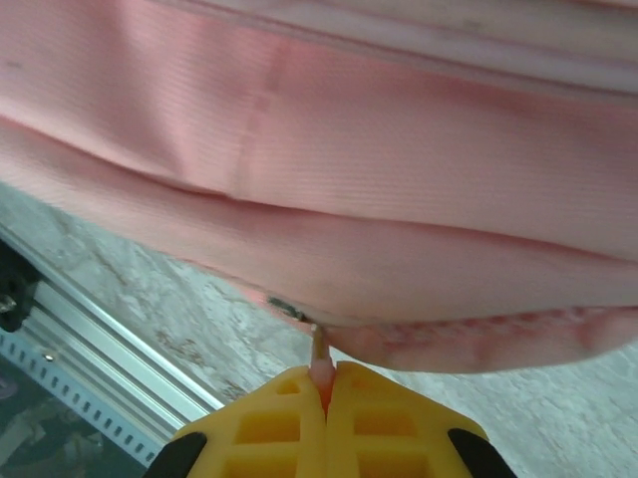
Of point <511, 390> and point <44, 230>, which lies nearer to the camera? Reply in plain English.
Point <511, 390>.
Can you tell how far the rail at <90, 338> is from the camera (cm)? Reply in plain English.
27.7 cm.
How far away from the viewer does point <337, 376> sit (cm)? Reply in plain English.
I'd estimate 8.3 cm.
